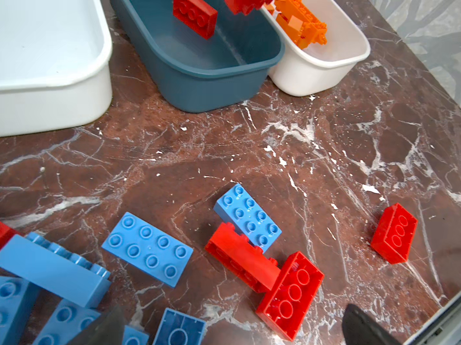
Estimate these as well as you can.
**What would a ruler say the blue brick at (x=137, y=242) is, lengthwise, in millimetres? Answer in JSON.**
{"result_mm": 63}

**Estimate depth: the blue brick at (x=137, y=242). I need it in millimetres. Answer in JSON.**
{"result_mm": 176}

